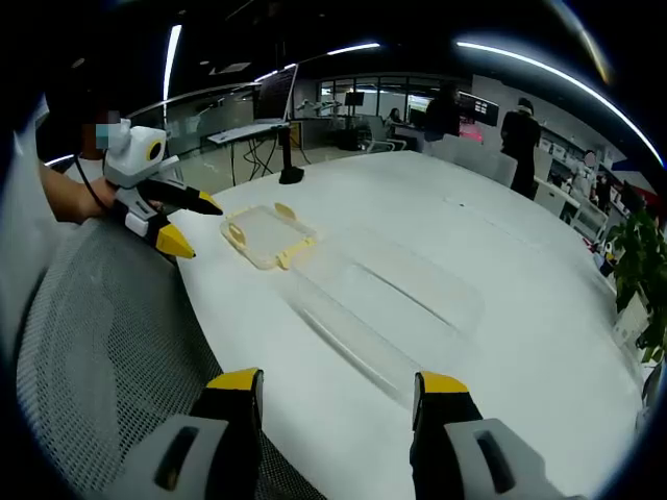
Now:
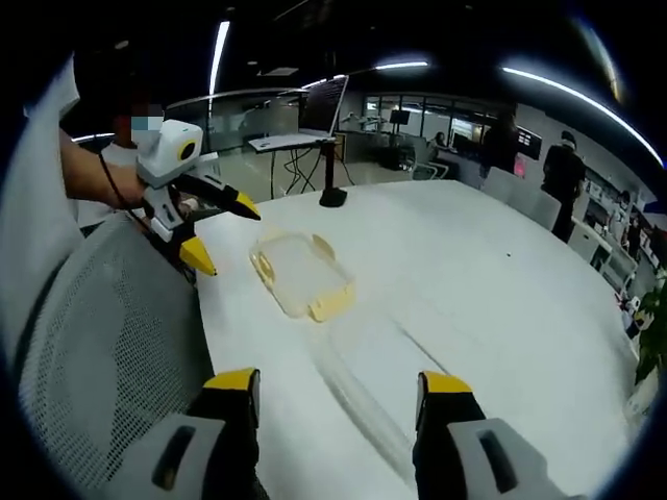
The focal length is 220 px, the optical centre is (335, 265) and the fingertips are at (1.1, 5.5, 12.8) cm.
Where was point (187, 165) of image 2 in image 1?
[153, 167]
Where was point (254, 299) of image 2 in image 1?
[230, 264]
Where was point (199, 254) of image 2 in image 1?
[176, 237]
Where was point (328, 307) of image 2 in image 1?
[292, 255]
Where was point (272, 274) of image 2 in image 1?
[243, 238]
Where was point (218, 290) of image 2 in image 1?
[197, 263]
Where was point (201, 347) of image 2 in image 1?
[189, 317]
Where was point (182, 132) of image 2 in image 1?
[150, 132]
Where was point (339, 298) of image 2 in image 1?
[303, 248]
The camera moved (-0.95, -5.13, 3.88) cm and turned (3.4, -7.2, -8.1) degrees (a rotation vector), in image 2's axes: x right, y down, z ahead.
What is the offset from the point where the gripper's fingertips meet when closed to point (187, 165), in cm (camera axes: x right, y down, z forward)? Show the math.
In image 1: (153, 167)
Lens distortion: too large to triangulate
Estimated depth: about 20.0 cm
Right of the camera: about -17.9 cm
Down from the camera: about -12.1 cm
From the fingertips = (right, down, depth) - fingertips = (-17.9, -12.1, 20.0) - (1.1, 5.5, 12.8) = (-19.0, -17.6, 7.2) cm
Between the fingers? no
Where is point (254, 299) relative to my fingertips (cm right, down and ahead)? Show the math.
In image 1: (230, 264)
Lens distortion: too large to triangulate
Estimated depth: about 27.5 cm
Right of the camera: about -10.7 cm
Down from the camera: about 4.5 cm
From the fingertips = (right, down, depth) - fingertips = (-10.7, 4.5, 27.5) - (1.1, 5.5, 12.8) = (-11.8, -1.0, 14.7) cm
Between the fingers? no
